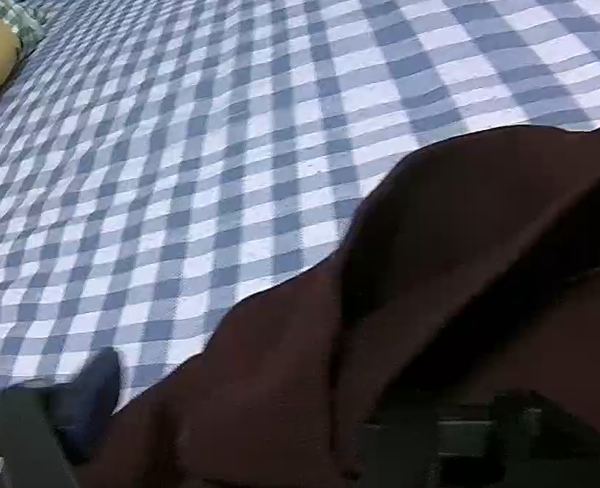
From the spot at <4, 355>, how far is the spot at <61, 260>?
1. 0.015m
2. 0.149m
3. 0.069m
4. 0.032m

3.

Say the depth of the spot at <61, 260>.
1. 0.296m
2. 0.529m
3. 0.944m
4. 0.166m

1.

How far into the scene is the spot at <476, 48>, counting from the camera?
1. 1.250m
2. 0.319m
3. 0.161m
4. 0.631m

2.

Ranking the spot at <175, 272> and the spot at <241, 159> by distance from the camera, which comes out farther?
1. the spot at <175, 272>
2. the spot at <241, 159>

2.

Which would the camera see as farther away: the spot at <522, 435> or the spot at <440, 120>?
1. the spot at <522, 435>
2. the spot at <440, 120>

2.

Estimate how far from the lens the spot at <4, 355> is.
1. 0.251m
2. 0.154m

1.

